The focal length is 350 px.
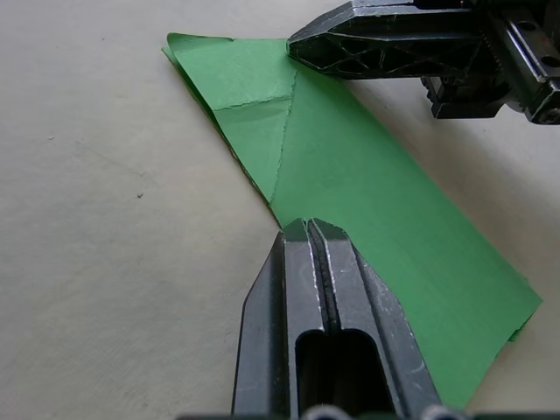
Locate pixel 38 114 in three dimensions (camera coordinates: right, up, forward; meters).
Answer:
(-0.068, 0.027, 0.097)

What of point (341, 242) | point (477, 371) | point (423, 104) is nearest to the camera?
point (341, 242)

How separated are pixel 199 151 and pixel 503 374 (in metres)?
0.122

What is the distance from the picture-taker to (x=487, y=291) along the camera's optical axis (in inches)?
4.81

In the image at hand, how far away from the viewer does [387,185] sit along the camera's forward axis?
12.8 cm

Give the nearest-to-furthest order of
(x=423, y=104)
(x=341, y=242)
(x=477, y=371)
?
(x=341, y=242), (x=477, y=371), (x=423, y=104)

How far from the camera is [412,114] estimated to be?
0.172 meters

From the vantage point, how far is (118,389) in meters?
0.075

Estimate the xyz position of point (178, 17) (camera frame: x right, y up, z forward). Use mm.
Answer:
(-40, 76, 137)

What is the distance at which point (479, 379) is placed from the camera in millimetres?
102

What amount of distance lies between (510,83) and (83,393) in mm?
151

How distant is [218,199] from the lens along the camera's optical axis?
0.106 meters

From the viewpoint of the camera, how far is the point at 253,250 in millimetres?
101

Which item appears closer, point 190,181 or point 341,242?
point 341,242

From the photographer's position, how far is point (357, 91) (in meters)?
0.159

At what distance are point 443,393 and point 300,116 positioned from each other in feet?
0.319

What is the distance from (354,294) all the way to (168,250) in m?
0.052

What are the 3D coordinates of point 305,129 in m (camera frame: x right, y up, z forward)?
(0.009, 0.028, 0.122)

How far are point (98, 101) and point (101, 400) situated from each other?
3.26 inches

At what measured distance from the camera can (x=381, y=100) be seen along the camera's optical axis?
16.5cm

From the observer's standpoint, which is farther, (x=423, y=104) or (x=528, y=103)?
(x=423, y=104)

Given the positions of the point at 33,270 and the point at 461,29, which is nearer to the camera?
the point at 33,270
